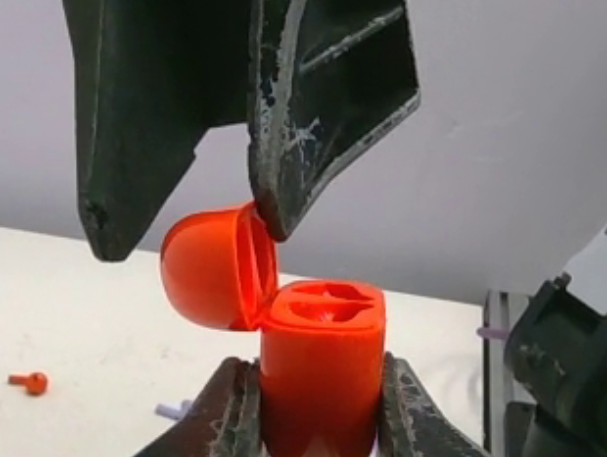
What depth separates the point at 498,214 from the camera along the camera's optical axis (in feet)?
2.512

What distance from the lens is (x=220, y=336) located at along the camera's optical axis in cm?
66.2

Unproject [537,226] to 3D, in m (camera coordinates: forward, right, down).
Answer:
(0.762, 0.234, -0.002)

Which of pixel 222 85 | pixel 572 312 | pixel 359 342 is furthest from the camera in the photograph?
pixel 572 312

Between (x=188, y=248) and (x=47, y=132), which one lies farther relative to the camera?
(x=47, y=132)

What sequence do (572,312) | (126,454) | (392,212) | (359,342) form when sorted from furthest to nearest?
1. (392,212)
2. (126,454)
3. (572,312)
4. (359,342)

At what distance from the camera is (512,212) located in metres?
0.762

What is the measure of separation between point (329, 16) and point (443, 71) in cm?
57.0

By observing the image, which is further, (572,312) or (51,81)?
(51,81)

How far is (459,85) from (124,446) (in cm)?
44.4

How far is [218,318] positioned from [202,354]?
1.709ft

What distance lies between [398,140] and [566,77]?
0.166 metres

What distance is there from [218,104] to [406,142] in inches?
21.94

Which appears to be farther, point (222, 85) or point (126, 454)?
point (126, 454)

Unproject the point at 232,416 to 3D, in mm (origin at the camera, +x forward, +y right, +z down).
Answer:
(108, -10, 27)

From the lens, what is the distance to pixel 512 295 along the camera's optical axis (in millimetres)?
788

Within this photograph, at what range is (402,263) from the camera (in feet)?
2.631

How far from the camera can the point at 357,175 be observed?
780 millimetres

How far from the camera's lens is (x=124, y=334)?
2.133ft

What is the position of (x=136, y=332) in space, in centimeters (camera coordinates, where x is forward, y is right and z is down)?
(65.5, -14.3, 8.9)

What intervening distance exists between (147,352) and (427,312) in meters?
0.269

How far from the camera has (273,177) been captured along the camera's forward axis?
141 millimetres

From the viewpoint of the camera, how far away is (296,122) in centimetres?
15.2
